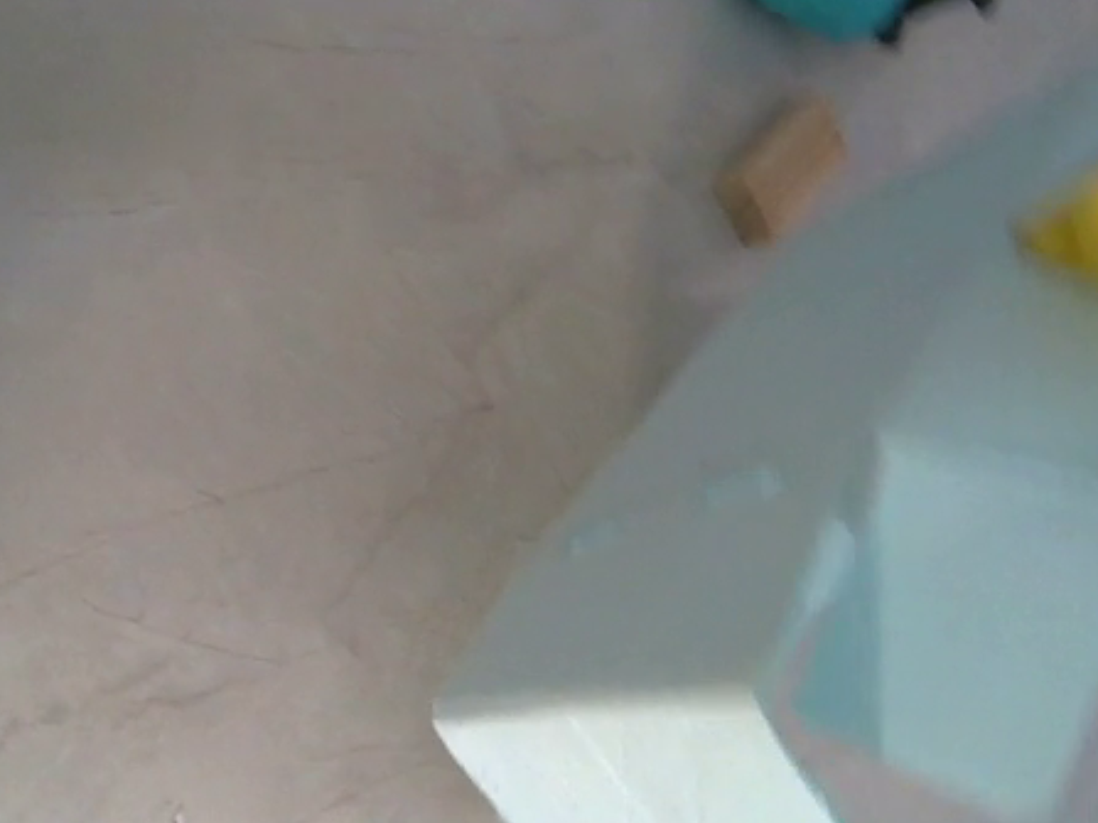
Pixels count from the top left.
| width across the small tan block located at (779,170) | 3 centimetres. |
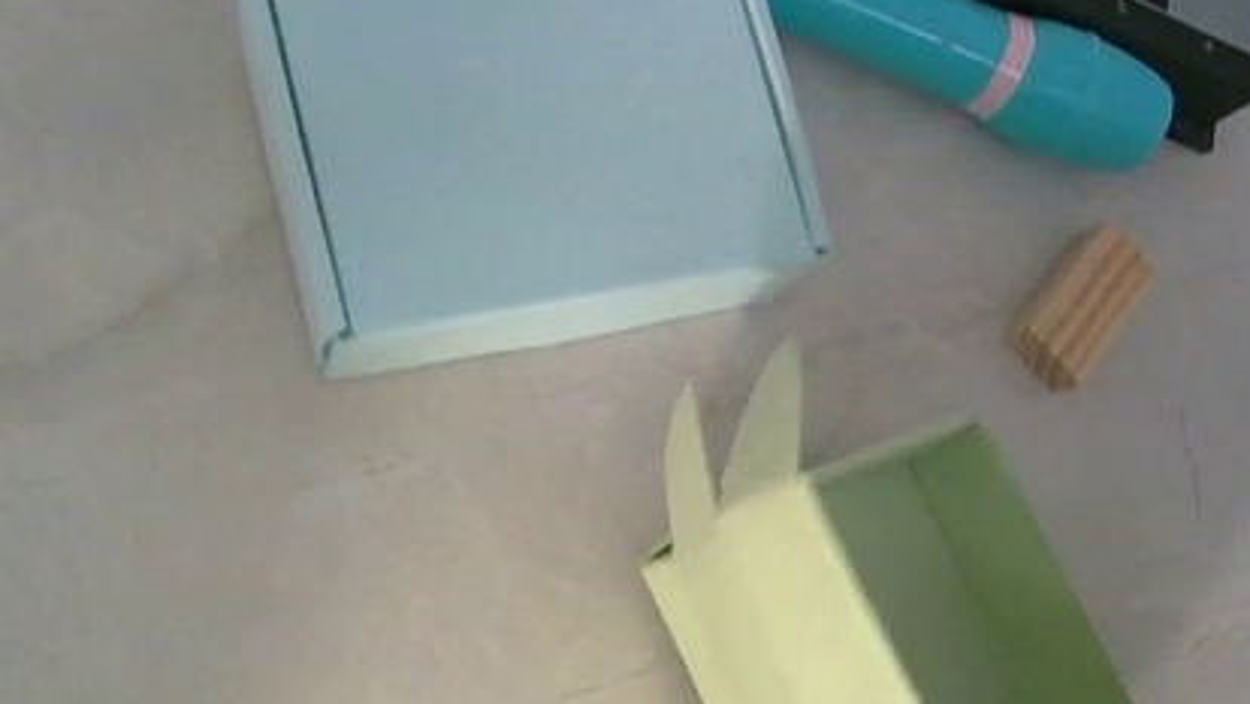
| width across the small wooden block located at (1085,300) | 3 centimetres. |
